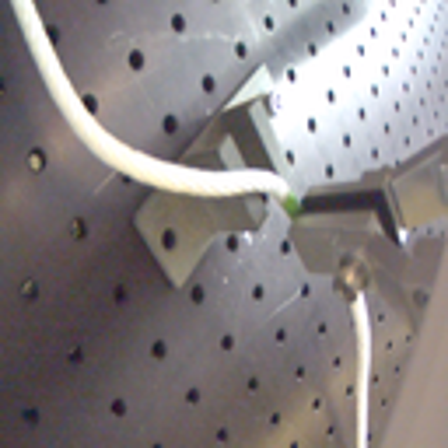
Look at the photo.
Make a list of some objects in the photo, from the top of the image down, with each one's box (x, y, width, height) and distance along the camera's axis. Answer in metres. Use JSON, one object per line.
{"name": "white cord", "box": [10, 0, 280, 203], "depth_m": 0.114}
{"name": "metal bracket", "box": [133, 66, 154, 221], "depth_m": 0.144}
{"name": "gray metal block", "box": [133, 136, 133, 151], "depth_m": 0.144}

